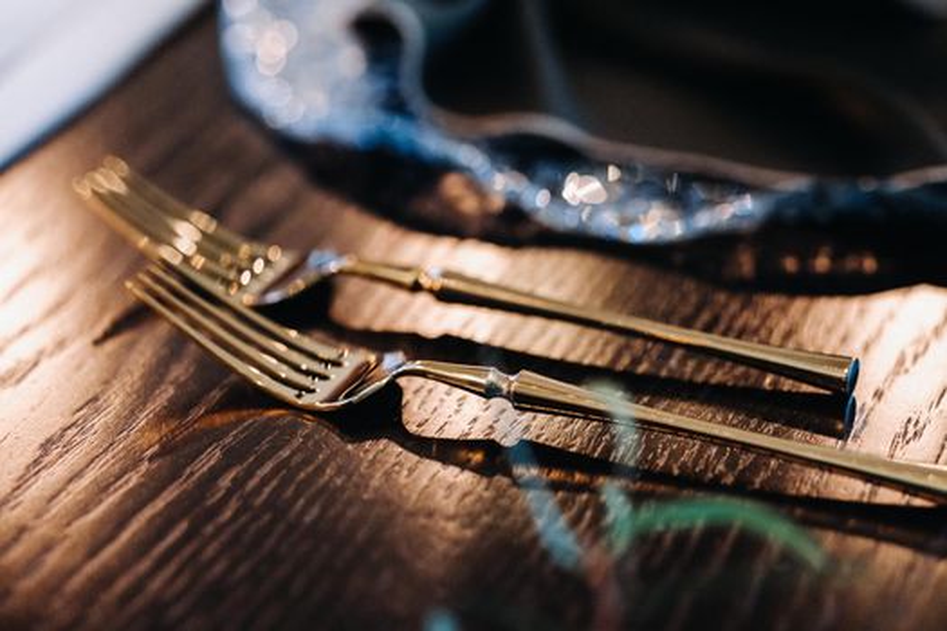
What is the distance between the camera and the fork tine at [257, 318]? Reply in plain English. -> Relative to the camera, the fork tine at [257, 318] sits at a depth of 0.314 m.
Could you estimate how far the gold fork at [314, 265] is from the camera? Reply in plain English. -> The estimated depth of the gold fork at [314, 265] from the camera is 0.334 m.
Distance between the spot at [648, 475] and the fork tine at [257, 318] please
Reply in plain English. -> Taking depth into account, the spot at [648, 475] and the fork tine at [257, 318] are 0.097 m apart.
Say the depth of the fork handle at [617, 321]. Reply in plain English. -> From where the picture was taken, the fork handle at [617, 321] is about 0.309 m away.
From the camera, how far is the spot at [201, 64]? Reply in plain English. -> From the viewpoint of this photo, the spot at [201, 64] is 0.422 m away.
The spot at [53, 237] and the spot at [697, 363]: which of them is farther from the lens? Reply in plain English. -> In this photo, of the spot at [53, 237] and the spot at [697, 363], the more distant one is the spot at [53, 237].
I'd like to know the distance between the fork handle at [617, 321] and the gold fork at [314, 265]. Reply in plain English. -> In the real scene, the fork handle at [617, 321] and the gold fork at [314, 265] are separated by 0.076 m, point to point.
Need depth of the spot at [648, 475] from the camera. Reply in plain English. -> The picture puts the spot at [648, 475] at a depth of 0.280 m.
